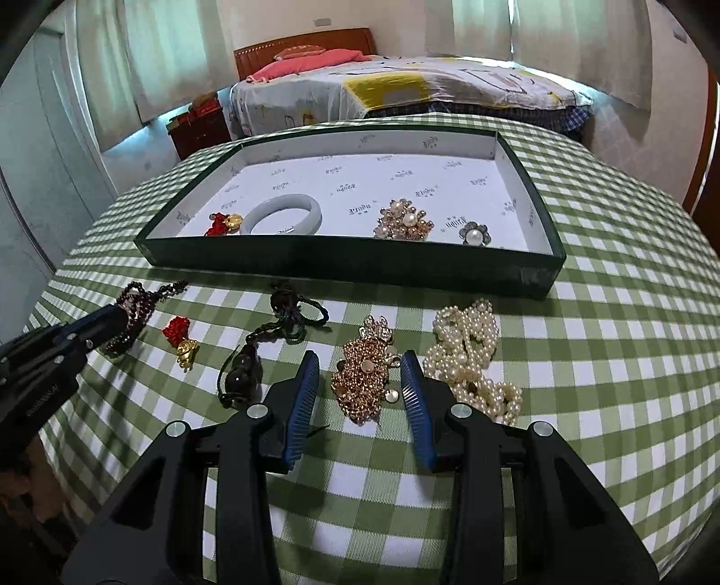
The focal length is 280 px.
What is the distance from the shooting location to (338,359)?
136mm

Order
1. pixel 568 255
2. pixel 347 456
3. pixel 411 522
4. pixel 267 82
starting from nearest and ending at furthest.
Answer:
pixel 411 522 → pixel 347 456 → pixel 568 255 → pixel 267 82

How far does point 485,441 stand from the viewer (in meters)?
0.062

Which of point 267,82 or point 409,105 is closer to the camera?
point 409,105

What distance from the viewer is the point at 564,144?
36.3cm

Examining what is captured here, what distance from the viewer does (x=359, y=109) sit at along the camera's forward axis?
19.35 inches

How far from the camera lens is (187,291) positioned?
185mm

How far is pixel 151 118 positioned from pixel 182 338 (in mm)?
2498

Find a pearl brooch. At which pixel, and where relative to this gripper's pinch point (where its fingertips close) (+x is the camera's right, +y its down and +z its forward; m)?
(405, 223), offset (0.028, -0.079, 0.043)

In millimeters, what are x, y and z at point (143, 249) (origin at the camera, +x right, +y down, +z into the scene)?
(-201, -38, 197)

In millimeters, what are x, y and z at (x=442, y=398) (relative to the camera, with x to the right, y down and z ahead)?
(27, 36, 85)

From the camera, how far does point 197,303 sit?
175mm

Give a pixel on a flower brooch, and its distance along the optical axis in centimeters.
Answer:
(476, 233), 16.2 centimeters

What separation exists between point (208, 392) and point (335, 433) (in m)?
0.075

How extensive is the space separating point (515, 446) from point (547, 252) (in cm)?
11.8

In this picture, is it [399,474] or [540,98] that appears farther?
[540,98]

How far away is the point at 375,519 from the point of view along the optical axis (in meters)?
0.083

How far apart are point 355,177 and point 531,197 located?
165 mm

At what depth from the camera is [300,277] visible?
17.6cm
